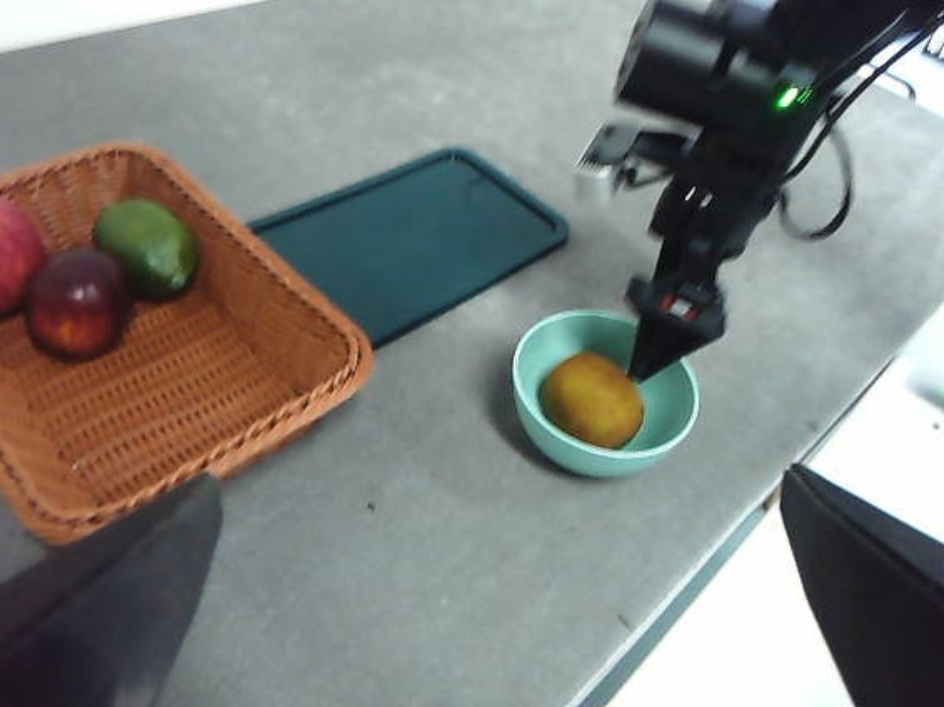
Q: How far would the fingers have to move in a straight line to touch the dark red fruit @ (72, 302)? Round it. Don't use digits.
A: forty-two centimetres
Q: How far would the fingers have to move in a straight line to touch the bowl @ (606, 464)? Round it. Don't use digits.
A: thirty-five centimetres
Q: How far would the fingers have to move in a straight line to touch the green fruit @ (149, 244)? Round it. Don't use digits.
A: forty-four centimetres
